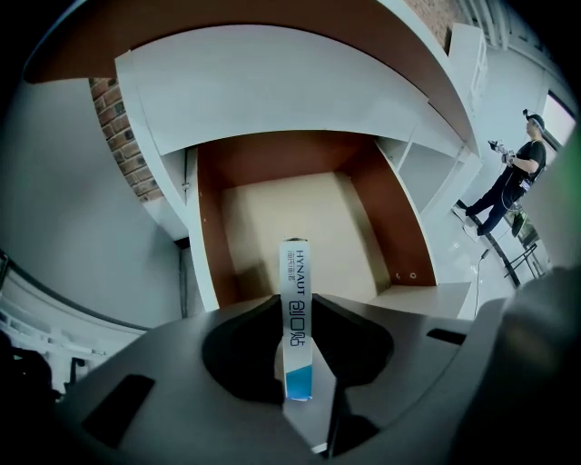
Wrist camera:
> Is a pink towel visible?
nope
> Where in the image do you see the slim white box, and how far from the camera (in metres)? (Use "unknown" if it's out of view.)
<297, 318>, 0.095 m
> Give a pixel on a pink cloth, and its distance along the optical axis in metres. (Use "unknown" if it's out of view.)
unknown
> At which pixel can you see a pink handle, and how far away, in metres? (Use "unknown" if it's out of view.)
unknown
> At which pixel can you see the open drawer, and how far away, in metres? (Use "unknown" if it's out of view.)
<299, 213>, 0.233 m
